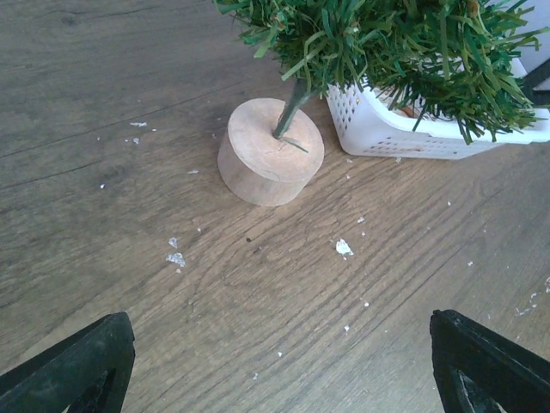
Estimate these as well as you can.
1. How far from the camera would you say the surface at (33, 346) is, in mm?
225 millimetres.
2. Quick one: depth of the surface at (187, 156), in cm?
32.6 centimetres.
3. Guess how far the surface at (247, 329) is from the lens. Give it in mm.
276 millimetres.
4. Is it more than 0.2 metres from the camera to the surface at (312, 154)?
Yes.
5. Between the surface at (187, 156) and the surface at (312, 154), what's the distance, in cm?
12.0 centimetres.
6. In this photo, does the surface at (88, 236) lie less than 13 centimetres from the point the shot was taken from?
No.
